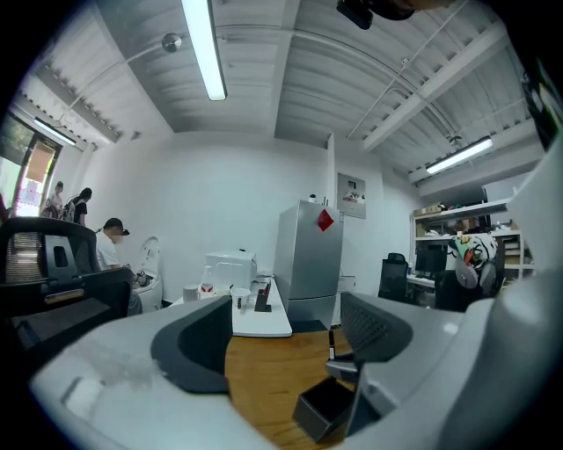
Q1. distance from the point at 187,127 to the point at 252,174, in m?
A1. It's about 1.51 metres.

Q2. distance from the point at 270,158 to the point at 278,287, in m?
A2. It's about 1.62 metres.

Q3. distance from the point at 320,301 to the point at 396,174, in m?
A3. It's about 2.76 metres.

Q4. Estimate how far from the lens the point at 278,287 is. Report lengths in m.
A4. The point at 278,287 sits about 1.23 metres away.

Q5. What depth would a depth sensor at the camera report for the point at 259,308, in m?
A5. It's 0.62 metres away.

